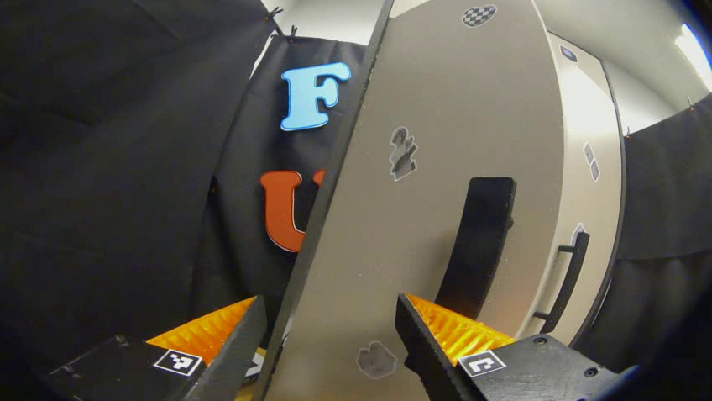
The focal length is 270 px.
Measured from the camera, the spot at (269, 259) is 33.8 in away.
The spot at (208, 159) lies at roughly 30.2 in from the camera.
In the depth comparison of the spot at (288, 104) and the spot at (172, 218), the closer one is the spot at (172, 218).
The camera is separated from the spot at (260, 200) by 33.7 in.
The distance between the lens and the spot at (129, 99) is 17.0 in.
